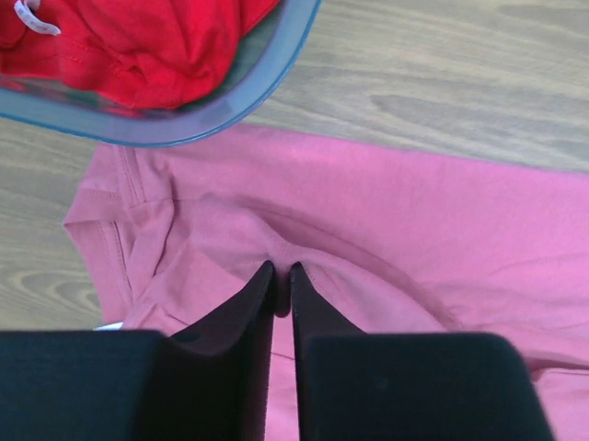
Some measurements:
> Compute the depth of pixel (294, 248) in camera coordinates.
21.0 centimetres
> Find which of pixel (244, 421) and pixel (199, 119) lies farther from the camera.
pixel (199, 119)
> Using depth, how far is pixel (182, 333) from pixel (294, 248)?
13.4 centimetres
